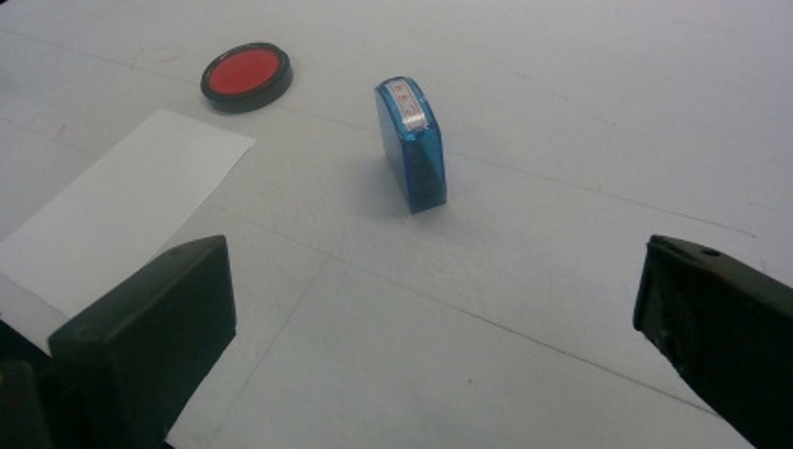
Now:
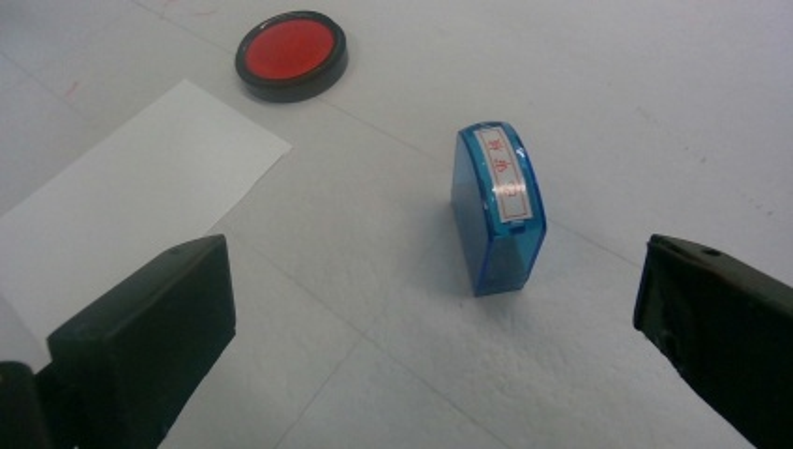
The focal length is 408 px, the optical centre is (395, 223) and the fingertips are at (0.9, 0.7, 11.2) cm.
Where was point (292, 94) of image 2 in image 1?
[251, 103]
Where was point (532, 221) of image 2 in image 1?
[429, 129]
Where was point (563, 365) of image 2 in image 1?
[482, 245]
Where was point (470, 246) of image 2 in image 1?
[399, 172]
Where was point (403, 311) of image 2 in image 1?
[358, 234]
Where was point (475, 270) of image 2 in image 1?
[404, 187]
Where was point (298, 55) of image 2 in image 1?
[252, 74]
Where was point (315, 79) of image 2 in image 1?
[268, 89]
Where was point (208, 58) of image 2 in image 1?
[177, 91]
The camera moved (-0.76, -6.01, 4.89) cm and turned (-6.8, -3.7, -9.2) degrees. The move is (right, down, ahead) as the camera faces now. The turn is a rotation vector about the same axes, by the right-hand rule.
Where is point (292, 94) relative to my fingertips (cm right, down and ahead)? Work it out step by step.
Same point in image 1: (251, 103)
Lens distortion: small
Without the rotation = (251, 103) rotated by (6.8, 3.7, 9.2) degrees = (299, 31)
Disparity in y = 31 − 94 = -63 px
Pixels from centre = 31 − 223 = -192 px
Depth = (focal length × move down − pixels from centre × move ahead) ÷ disparity = (408 × (-6.01) − (-192) × 4.89) ÷ (-63) = (-2452.08 − (-938.88)) ÷ (-63) = -1513.2 ÷ (-63) = 24.0 cm
Right of the camera = (x − centre x) × depth ÷ focal length = (292 − 395) × 24.0 ÷ 408 = -6.1 cm
Down from the camera = (y − centre y) × depth ÷ focal length = (94 − 223) × 24.0 ÷ 408 = -7.6 cm
From the fingertips = (right, down, depth) − fingertips = (-6.1, -7.6, 24.0) − (0.9, 0.7, 11.2) = (-7.0, -8.3, 12.8) cm
Would the fingertips close on that exact spot? no
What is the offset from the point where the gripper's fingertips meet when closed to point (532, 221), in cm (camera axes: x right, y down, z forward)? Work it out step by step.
Same point in image 1: (429, 129)
Lens distortion: small
Without the rotation = (429, 129) rotated by (6.8, 3.7, 9.2) degrees = (477, 85)
Disparity in y = 85 − 221 = -136 px
Pixels from centre = 85 − 223 = -138 px
Depth = (focal length × move down − pixels from centre × move ahead) ÷ disparity = (408 × (-6.01) − (-138) × 4.89) ÷ (-136) = (-2452.08 − (-674.82)) ÷ (-136) = -1777.26 ÷ (-136) = 13.1 cm
Right of the camera = (x − centre x) × depth ÷ focal length = (532 − 395) × 13.1 ÷ 408 = 4.4 cm
Down from the camera = (y − centre y) × depth ÷ focal length = (221 − 223) × 13.1 ÷ 408 = -0.1 cm
From the fingertips = (right, down, depth) − fingertips = (4.4, -0.1, 13.1) − (0.9, 0.7, 11.2) = (3.5, -0.8, 1.9) cm
Would the fingertips close on that exact spot? no
